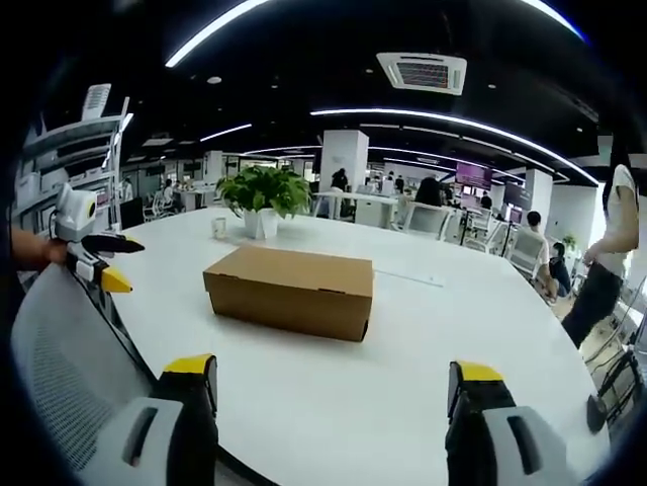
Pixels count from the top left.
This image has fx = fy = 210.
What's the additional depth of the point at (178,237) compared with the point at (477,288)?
28 cm
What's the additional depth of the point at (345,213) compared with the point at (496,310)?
415 cm
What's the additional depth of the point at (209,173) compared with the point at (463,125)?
188 cm
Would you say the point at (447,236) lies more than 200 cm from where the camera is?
yes
